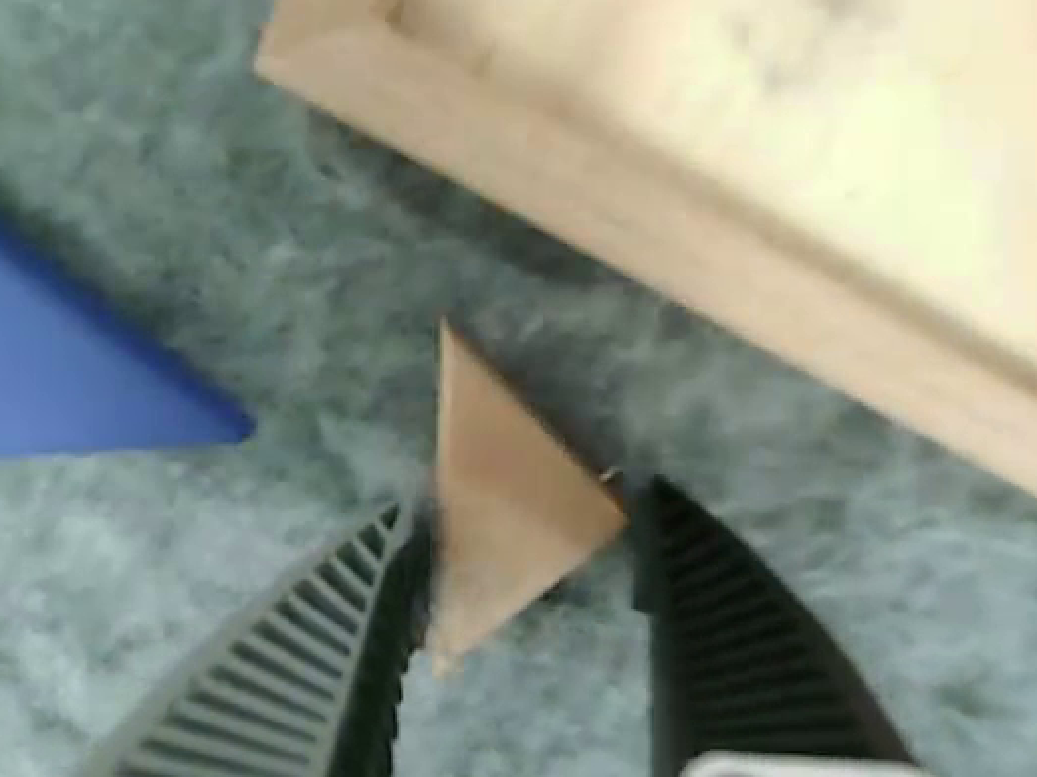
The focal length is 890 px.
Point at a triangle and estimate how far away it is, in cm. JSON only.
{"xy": [504, 506], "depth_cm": 11.4}
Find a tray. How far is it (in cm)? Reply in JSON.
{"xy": [742, 292], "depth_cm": 10.2}
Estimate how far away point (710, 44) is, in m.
0.098
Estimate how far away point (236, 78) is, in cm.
10.3
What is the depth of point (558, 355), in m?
0.114
